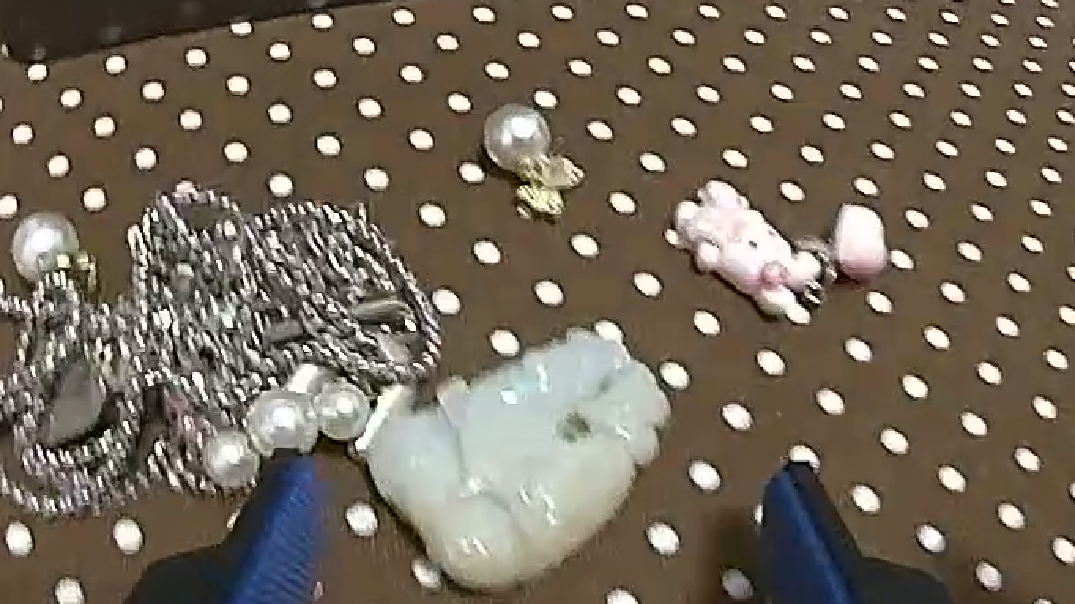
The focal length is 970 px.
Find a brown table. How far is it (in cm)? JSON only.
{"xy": [937, 103], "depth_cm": 19.8}
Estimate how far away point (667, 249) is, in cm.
16.2
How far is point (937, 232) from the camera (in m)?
0.173
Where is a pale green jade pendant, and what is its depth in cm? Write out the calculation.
Location: (520, 469)
Edges: (492, 367), (557, 565)
Span in the image = sqrt((557 - 492)^2 + (565 - 367)^2) = 208 px
Actual span ≈ 2.9 cm
Distance = focal length * actual span / span in the image = 970 * 2.9 / 208 = 13.5 cm
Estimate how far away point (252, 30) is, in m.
0.183
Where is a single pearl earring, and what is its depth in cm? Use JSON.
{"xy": [520, 153], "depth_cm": 16.3}
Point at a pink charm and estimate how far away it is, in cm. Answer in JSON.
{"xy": [762, 253], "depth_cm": 15.6}
